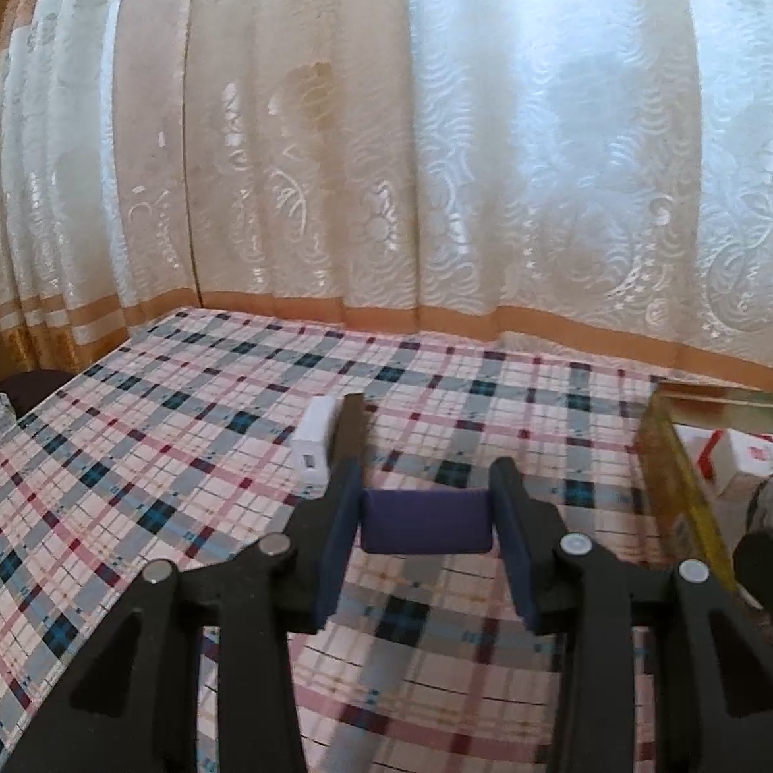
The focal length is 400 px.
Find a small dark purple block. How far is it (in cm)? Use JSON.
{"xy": [438, 521], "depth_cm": 10.7}
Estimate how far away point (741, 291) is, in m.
0.307
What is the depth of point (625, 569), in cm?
6.8
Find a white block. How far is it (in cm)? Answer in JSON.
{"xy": [310, 441], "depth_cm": 22.7}
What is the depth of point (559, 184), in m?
0.337
